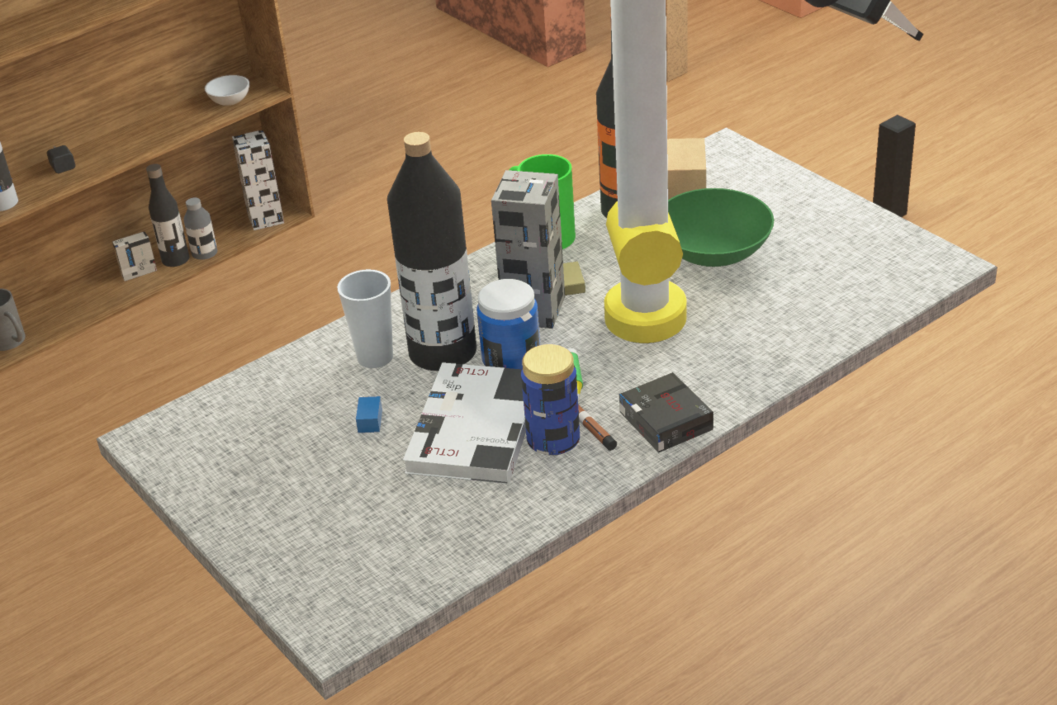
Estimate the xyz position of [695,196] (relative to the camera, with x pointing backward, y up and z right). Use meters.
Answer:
(-2.200, 0.217, 0.232)

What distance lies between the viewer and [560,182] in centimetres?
212.9

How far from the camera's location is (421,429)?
1877mm

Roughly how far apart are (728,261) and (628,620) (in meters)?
0.722

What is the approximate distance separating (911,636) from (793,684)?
0.699 ft

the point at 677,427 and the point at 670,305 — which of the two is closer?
the point at 677,427

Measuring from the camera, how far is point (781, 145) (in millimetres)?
3667

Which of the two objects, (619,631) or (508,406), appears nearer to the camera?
(508,406)

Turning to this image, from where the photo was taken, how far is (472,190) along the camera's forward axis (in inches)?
141.72

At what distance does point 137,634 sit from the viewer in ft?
8.505

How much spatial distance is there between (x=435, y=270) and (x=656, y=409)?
12.29 inches

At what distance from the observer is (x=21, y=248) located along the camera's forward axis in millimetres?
3257

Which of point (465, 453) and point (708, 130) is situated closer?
point (465, 453)

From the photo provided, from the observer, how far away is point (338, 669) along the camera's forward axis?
1.622 m

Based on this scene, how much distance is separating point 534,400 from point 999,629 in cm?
106.6

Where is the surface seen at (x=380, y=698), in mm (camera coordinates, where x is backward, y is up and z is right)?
(-2454, -535, -229)

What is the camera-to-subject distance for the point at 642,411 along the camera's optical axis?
1865 millimetres
